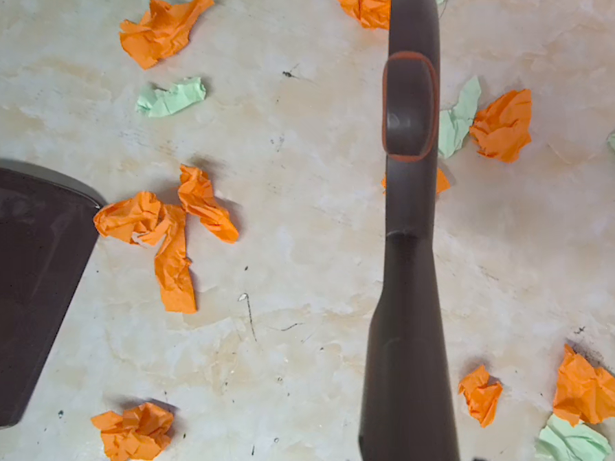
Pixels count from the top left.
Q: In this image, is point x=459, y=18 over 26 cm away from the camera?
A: Yes
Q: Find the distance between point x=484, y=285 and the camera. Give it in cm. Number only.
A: 34.8
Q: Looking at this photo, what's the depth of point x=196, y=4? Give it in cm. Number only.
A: 41.8
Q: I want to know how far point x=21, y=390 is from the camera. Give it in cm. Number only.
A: 39.0
